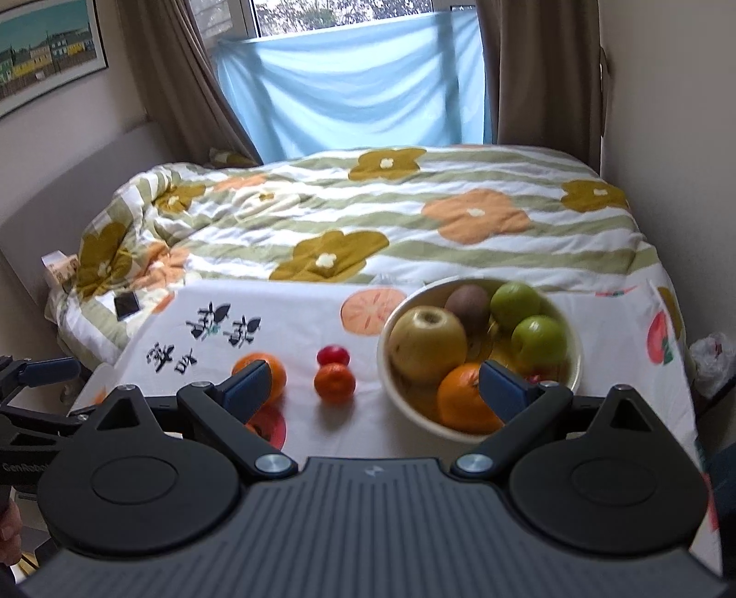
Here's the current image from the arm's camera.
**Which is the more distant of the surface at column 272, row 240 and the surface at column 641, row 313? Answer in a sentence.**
It's the surface at column 272, row 240.

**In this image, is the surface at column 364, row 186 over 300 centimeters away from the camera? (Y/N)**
N.

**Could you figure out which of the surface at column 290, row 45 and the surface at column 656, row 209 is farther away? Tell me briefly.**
the surface at column 290, row 45

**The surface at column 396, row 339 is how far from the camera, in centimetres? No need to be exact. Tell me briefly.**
About 31 centimeters from the camera.

